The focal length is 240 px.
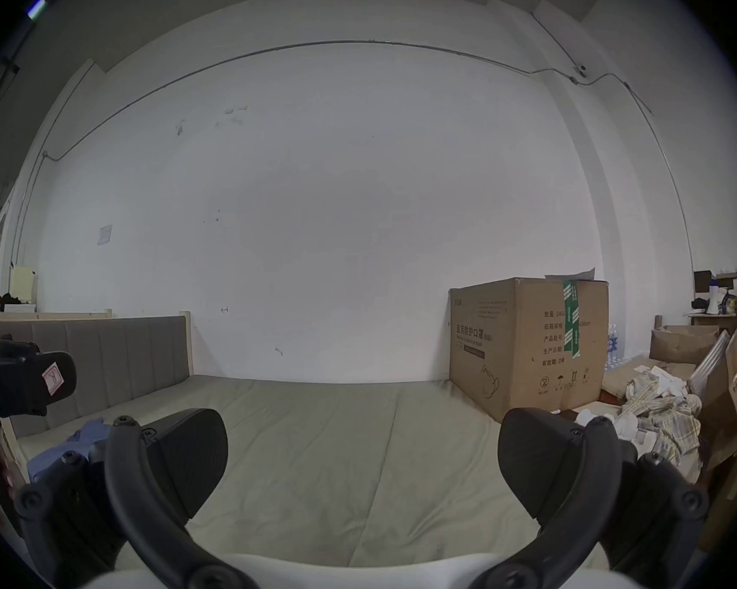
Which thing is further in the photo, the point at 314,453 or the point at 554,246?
the point at 554,246

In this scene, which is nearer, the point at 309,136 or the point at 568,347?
the point at 568,347

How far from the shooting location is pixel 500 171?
1337mm

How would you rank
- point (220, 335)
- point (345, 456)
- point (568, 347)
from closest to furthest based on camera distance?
point (345, 456) → point (568, 347) → point (220, 335)

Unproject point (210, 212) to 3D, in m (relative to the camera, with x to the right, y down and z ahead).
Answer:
(-0.986, -0.520, 1.264)

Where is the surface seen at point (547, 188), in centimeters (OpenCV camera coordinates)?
(128.6, -76.1, 134.7)

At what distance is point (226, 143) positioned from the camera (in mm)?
1292

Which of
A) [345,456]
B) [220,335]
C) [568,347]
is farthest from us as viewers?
[220,335]

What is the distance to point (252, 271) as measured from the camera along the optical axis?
1.257m

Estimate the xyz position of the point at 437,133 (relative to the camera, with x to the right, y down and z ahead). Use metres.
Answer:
(0.459, -1.055, 1.337)

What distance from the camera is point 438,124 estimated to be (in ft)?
4.400

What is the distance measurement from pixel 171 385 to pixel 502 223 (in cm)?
209.8

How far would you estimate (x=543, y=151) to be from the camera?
4.471ft

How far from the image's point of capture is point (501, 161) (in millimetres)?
1342

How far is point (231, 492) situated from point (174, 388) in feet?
2.813

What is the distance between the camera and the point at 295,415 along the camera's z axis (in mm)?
803

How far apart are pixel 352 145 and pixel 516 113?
55.57 inches

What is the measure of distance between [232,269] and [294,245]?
39.2cm

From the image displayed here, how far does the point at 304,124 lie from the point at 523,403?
6.126 ft

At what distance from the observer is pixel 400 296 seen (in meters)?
1.281

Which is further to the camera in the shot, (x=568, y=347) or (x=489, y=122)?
(x=489, y=122)

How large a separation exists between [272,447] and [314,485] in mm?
209

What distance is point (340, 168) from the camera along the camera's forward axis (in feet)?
4.279
